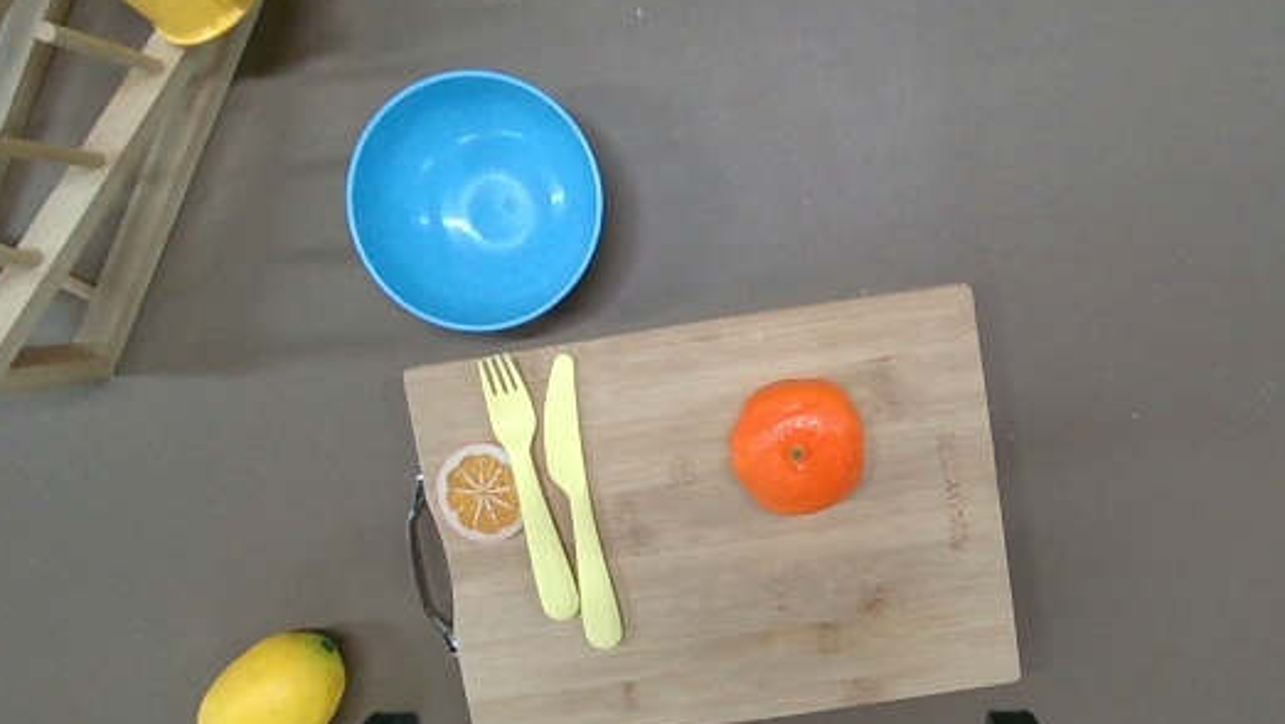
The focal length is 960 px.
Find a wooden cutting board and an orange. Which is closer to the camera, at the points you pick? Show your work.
Wooden cutting board: at (761, 614), depth ≈ 56.1 cm
Orange: at (798, 446), depth ≈ 49.0 cm
Depths: 49.0 < 56.1
Answer: orange
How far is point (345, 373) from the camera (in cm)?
55.8
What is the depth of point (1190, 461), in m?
0.56
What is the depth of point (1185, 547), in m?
0.57
